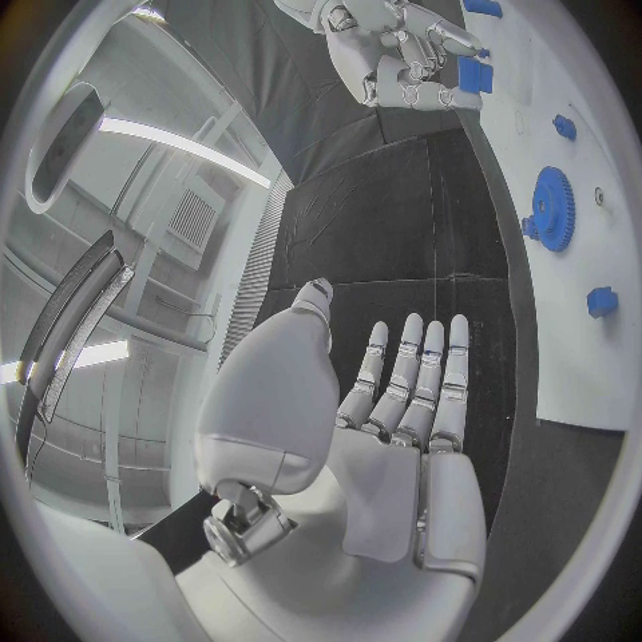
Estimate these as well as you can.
Of the spot at pixel <214, 238> and the spot at pixel <375, 171>, which is a longer way from the camera?
=> The spot at pixel <214, 238>.
which one closer to camera, the spot at pixel <431, 268> or the spot at pixel <336, 201>?
=> The spot at pixel <431, 268>.
How far does the spot at pixel <320, 187> lie from the point of view of this shot, in cm?
=> 117.6 cm.
How far away does the spot at pixel <352, 209> sit from the point where this was shot, in cm?
=> 93.9 cm.
Checking: how far is the spot at pixel <179, 302> from my camera right now, in cm?
=> 182.2 cm.
How far is the spot at pixel <214, 238> from the spot at pixel <179, 302>, in cm?
=> 78.7 cm.
